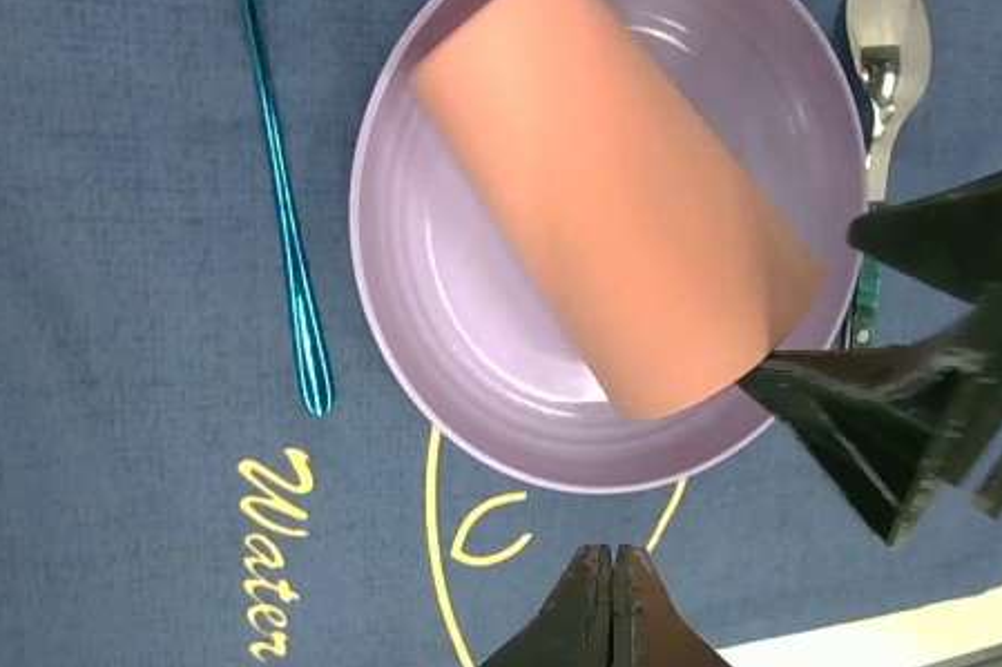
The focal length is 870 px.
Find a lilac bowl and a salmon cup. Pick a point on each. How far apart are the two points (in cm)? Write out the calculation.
Lilac bowl: pixel (465, 308), depth: about 31.9 cm
Salmon cup: pixel (608, 190), depth: about 25.7 cm
Difference in the image plane: about 5.8 cm
Depth difference = 31.9 - 25.7 = 6.2 cm
Straight-line distance = sqrt(difference in the image plane^2 + depth difference^2) = sqrt(5.8^2 + 6.2^2) = 8.5 cm
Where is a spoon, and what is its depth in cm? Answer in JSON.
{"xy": [880, 45], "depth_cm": 34.6}
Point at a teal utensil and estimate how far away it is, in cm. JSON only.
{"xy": [282, 190], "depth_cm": 28.5}
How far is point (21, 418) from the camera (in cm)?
27.8
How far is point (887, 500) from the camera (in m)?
0.261
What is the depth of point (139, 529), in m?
0.304
